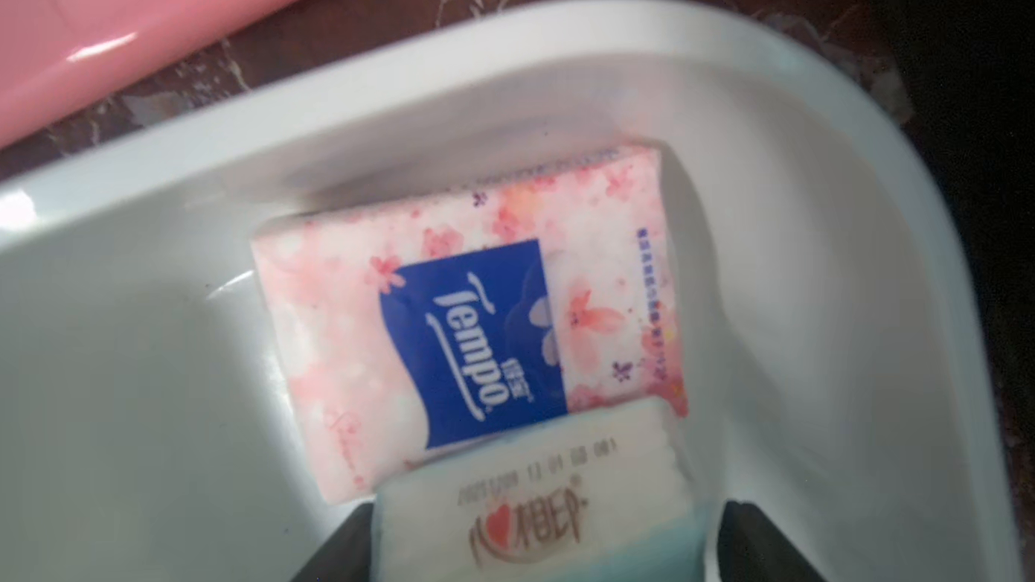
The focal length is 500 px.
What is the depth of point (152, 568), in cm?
10.8
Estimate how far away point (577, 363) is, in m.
0.095
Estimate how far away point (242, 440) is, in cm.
11.8
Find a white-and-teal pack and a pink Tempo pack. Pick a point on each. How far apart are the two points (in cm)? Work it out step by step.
White-and-teal pack: pixel (532, 546), depth ~ 7.8 cm
Pink Tempo pack: pixel (472, 328), depth ~ 9.1 cm
Difference in the image plane ~ 3.2 cm
Depth difference = 9.1 - 7.8 = 1.3 cm
Distance = sqrt(difference in the image plane**2 + depth difference**2) = sqrt(3.2**2 + 1.3**2) = 3.5 cm
